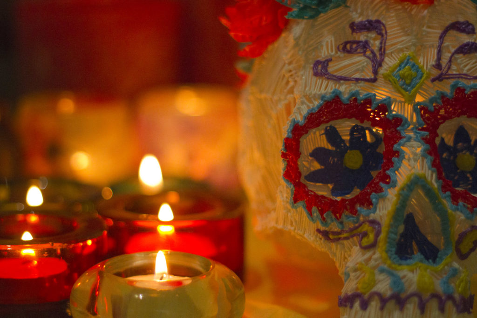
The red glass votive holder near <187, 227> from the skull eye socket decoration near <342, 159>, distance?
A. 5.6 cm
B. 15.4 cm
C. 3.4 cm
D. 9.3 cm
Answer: D.
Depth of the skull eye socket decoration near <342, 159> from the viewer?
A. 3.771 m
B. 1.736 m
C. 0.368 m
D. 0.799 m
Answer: C.
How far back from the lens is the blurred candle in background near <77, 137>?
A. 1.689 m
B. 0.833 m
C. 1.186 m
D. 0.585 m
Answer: D.
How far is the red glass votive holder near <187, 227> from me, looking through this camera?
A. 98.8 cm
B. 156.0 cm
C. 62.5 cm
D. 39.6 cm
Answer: D.
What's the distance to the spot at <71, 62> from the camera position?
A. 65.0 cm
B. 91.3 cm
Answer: A.
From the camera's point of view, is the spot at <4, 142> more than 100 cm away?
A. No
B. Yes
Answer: A.
